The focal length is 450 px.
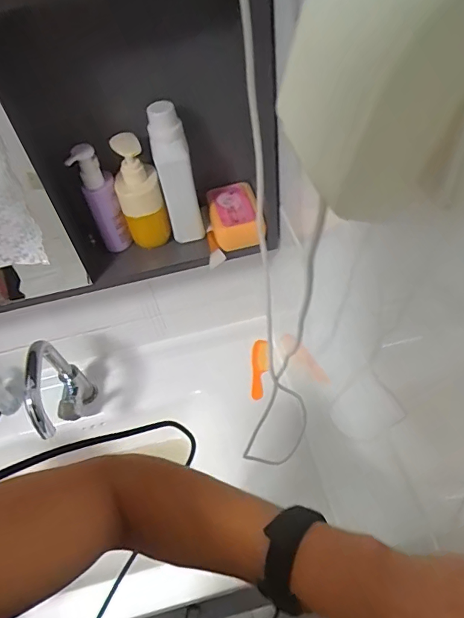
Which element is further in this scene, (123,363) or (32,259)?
(123,363)

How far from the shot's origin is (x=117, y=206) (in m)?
0.629

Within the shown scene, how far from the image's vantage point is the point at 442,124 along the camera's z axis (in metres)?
0.180

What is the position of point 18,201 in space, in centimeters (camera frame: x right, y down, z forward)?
(-23.5, -11.8, 49.8)

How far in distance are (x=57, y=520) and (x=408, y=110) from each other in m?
0.325

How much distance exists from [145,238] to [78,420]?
443 millimetres

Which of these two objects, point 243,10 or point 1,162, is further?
point 1,162

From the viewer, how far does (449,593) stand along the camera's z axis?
0.232 meters

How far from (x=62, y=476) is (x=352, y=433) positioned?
1.596 ft

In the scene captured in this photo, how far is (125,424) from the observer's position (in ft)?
2.959

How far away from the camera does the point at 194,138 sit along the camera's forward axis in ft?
2.327

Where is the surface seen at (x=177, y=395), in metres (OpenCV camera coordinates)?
(-0.111, 0.175, 0.918)

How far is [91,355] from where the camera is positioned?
0.929 meters

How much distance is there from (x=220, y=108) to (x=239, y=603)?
3.468 ft

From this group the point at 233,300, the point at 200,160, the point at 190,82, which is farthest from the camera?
the point at 233,300

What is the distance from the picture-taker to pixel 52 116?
2.064 ft

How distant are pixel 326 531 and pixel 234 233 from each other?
0.407m

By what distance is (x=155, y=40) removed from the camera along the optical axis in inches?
16.35

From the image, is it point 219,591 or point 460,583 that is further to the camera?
point 219,591

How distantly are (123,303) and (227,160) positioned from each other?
1.067ft

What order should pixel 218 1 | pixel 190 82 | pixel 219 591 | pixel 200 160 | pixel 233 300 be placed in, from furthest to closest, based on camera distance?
pixel 233 300 → pixel 200 160 → pixel 219 591 → pixel 190 82 → pixel 218 1

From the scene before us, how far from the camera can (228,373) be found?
92.2cm

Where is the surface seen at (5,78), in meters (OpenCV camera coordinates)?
(-0.243, -0.248, 0.485)
